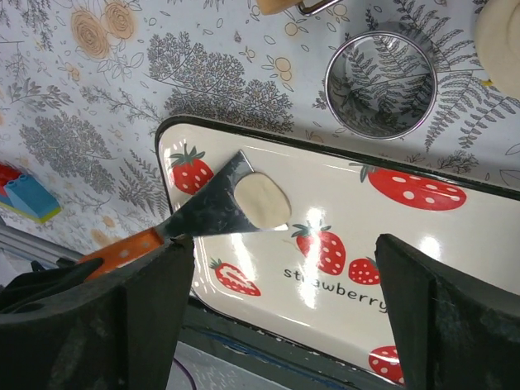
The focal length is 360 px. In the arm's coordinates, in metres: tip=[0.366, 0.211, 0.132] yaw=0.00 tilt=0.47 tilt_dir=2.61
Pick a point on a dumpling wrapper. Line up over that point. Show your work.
Dumpling wrapper: pixel (262, 200)
Where the gripper would land: (356, 129)
Gap right in the picture ≈ -0.081 m
Gap up in the picture ≈ -0.091 m
Picture right, in the arm's axes = (cos(yaw), sin(yaw)) = (cos(0.00), sin(0.00)) = (1.000, 0.000)
Picture up, in the arm's axes = (-sin(yaw), cos(yaw)) = (0.000, 1.000)
Move = gap right * picture right + gap up * picture up = -0.081 * (1.000, 0.000) + (-0.091) * (0.000, 1.000) = (-0.081, -0.091) m
Goal = tip + move = (0.366, 0.211) + (-0.081, -0.091) = (0.285, 0.120) m
Length of the move = sqrt((-0.081)^2 + (-0.091)^2) = 0.122 m
Lined up to begin with (within 0.02 m)? 0.122 >= 0.02, so no
